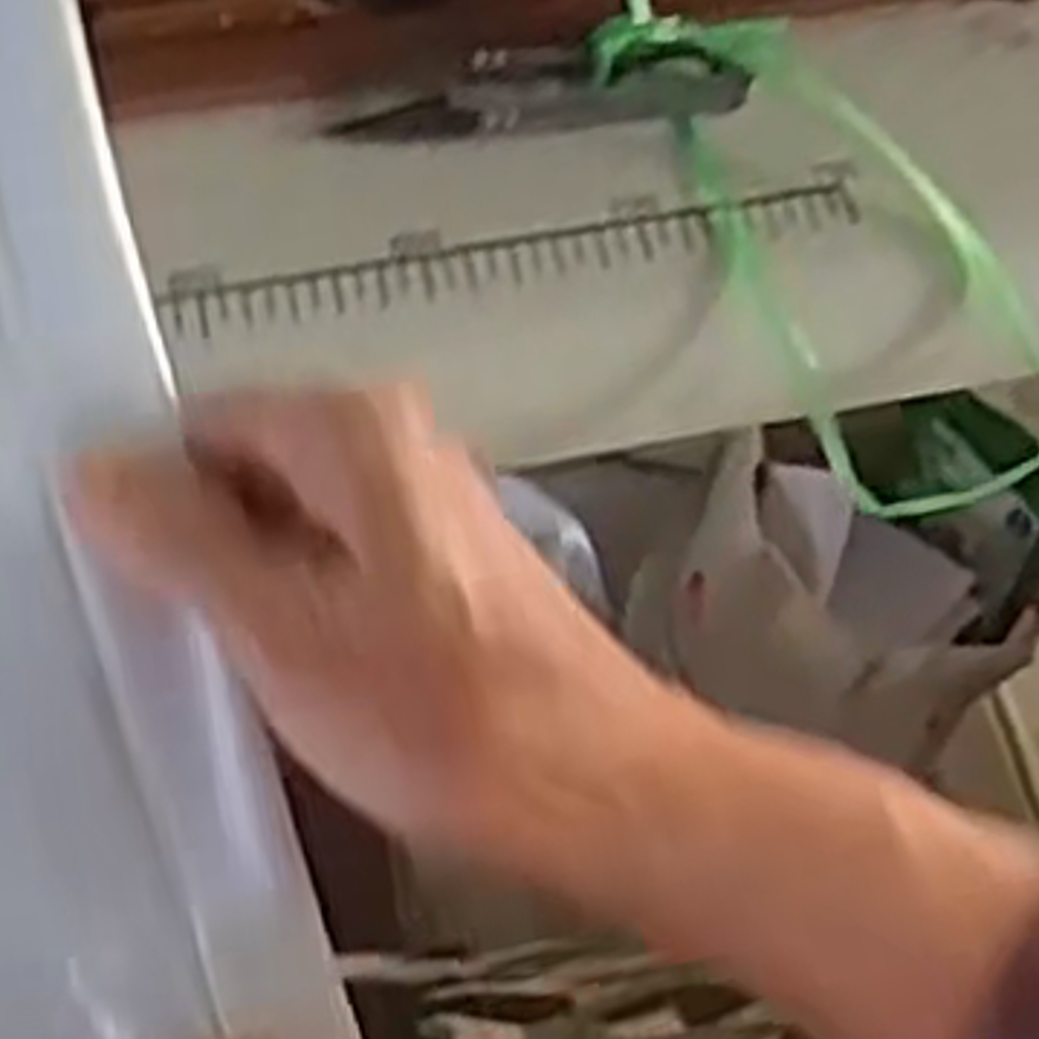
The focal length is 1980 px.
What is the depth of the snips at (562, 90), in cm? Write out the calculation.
Edges: (324, 125), (752, 81)
Actual size ≈ 10.3 cm
Size in pixels = √((752 − 324)² + (125 − 81)²) = 430 px
Distance = focal length × actual size ÷ size in pixels = 1980 × 10.3 ÷ 430 = 47.4 cm
